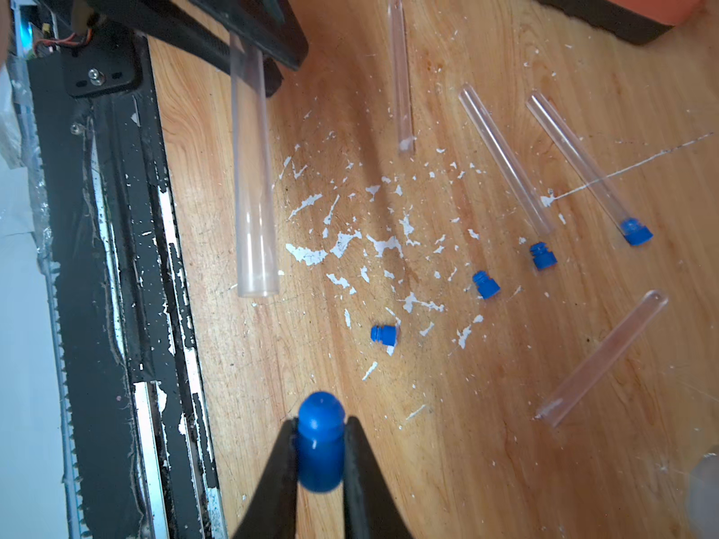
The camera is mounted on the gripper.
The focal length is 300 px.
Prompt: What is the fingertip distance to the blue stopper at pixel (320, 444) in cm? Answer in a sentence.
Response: I'd put it at 1.4 cm.

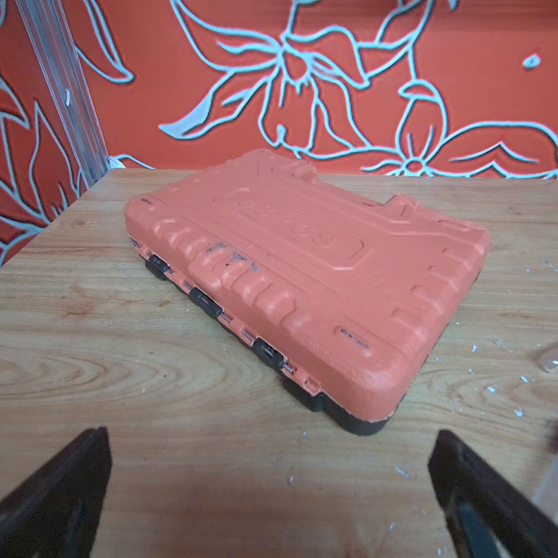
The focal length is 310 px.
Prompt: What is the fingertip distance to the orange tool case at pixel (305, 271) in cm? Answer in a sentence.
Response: I'd put it at 12.6 cm.

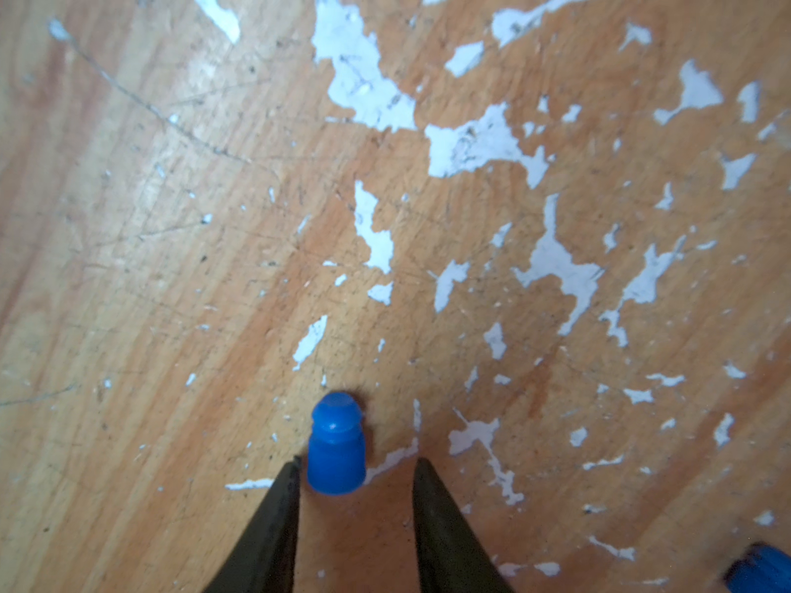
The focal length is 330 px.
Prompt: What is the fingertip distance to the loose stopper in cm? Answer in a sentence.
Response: I'd put it at 1.4 cm.

